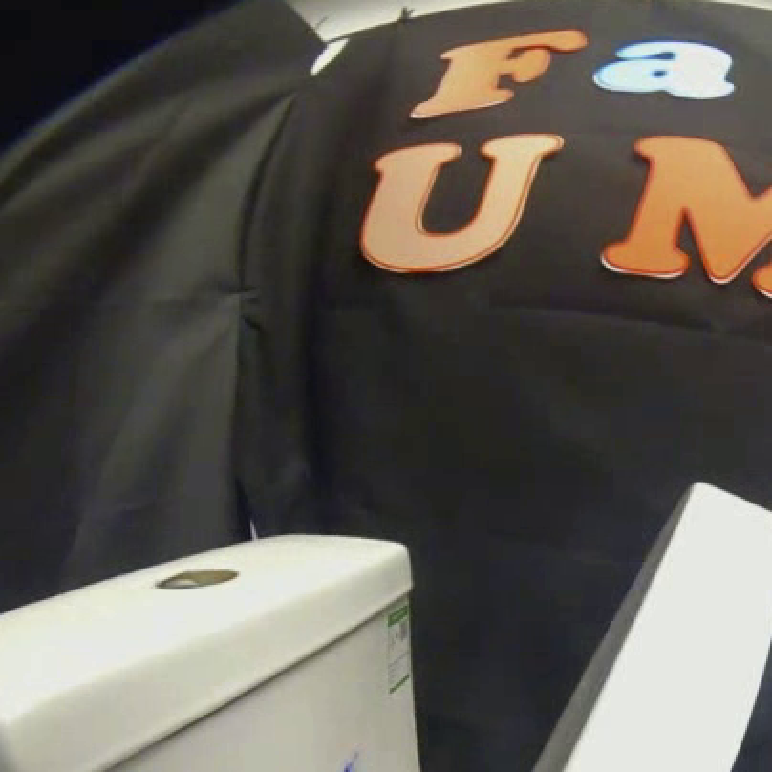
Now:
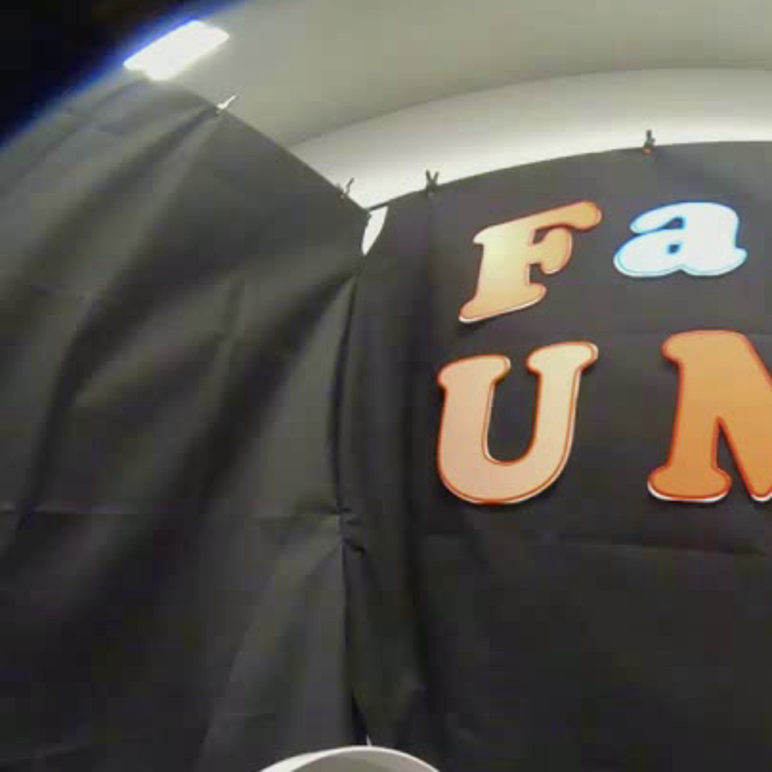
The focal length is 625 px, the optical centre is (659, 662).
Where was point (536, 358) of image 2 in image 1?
[492, 145]
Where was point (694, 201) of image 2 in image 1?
[689, 42]
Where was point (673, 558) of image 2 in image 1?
[619, 326]
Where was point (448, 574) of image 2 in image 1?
[350, 346]
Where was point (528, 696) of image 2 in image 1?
[437, 471]
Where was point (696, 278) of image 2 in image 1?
[679, 98]
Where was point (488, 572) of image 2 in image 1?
[403, 340]
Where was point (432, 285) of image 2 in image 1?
[383, 96]
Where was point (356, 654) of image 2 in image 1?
[244, 437]
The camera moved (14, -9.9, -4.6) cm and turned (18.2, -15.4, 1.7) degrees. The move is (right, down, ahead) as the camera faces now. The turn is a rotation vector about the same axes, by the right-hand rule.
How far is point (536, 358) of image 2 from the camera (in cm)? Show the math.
In image 1: (492, 145)
Lens distortion: too large to triangulate
Depth by eye ≈ 107.6 cm
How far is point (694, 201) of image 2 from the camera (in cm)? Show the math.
In image 1: (689, 42)
Lens distortion: too large to triangulate
Depth by eye ≈ 97.6 cm
